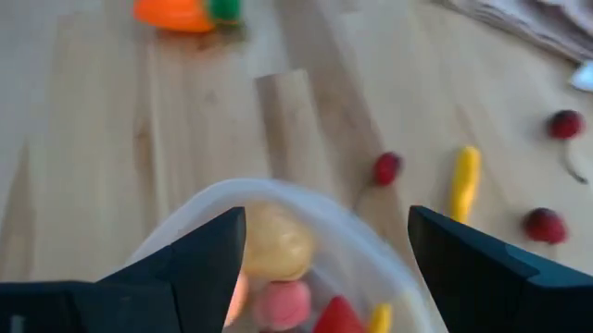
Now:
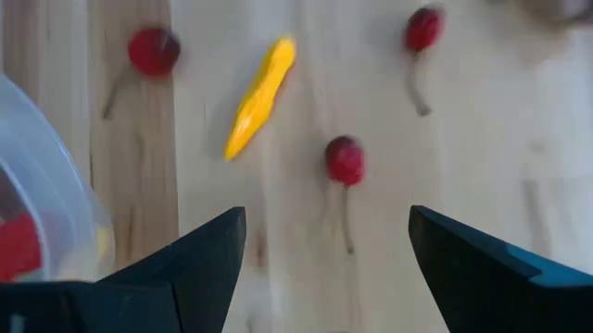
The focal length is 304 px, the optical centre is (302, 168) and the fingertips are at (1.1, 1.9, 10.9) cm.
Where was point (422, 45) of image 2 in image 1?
[567, 136]
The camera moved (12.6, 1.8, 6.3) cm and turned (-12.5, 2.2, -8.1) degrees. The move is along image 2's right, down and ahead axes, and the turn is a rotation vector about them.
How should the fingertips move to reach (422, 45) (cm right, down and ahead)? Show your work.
Match in image 1: (567, 136)
Lens distortion: small
Corrected for the turn = (567, 136) rotated by (12.5, -2.2, 8.1) degrees = (562, 107)
Parallax in x = 562 - 422 = 140 px
Pixels from centre = 562 - 302 = 260 px
Depth = (focal length * move right - pixels from centre * move ahead) / parallax = (304 * 12.6 - 260 * 6.3) / 140 = (3830.4 - 1638) / 140 = 2192.4 / 140 = 15.7 cm
Right of the camera = (x - centre x) * depth / focal length = (422 - 302) * 15.7 / 304 = 6.2 cm
Down from the camera = (y - centre y) * depth / focal length = (45 - 168) * 15.7 / 304 = -6.4 cm
Offset = (right, down, depth) - fingertips = (6.2, -6.4, 15.7) - (1.1, 1.9, 10.9) = (5.1, -8.3, 4.8) cm
Is that point where the fingertips would close? no
